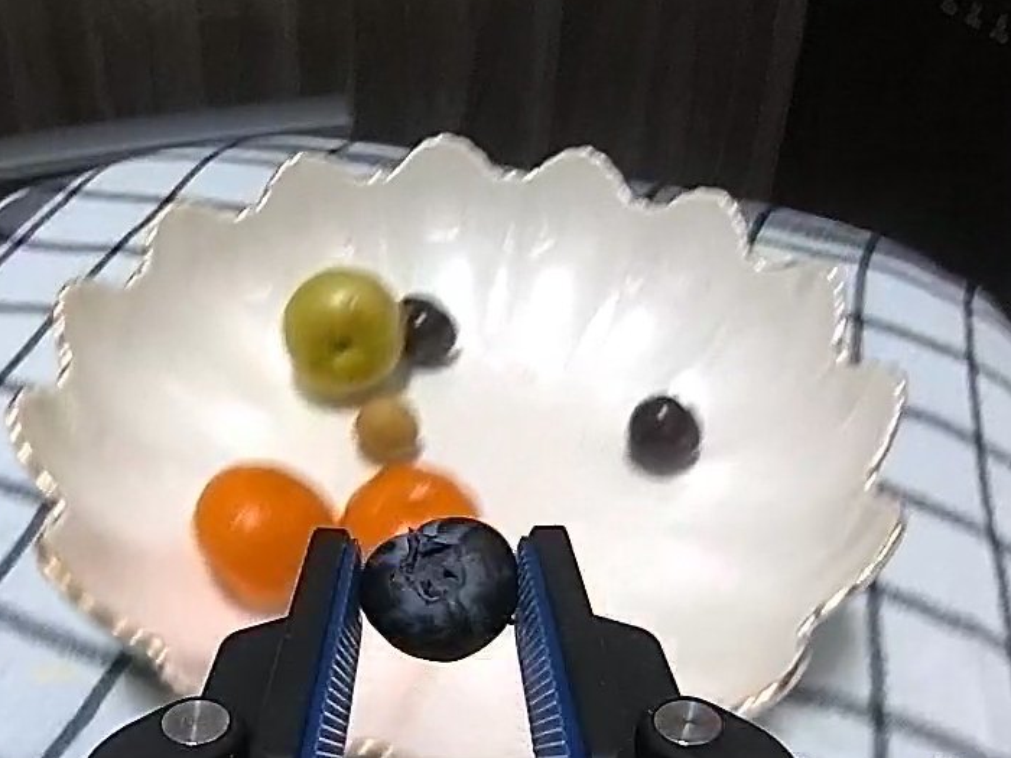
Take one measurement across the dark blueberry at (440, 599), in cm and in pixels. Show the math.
True span ≈ 2.0 cm
Edge pixels: (428, 521), (451, 662)
Span in pixels = √((451 − 428)² + (662 − 521)²) = 143 px
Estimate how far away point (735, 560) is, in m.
0.28
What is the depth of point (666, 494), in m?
0.31
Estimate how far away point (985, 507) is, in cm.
30.1
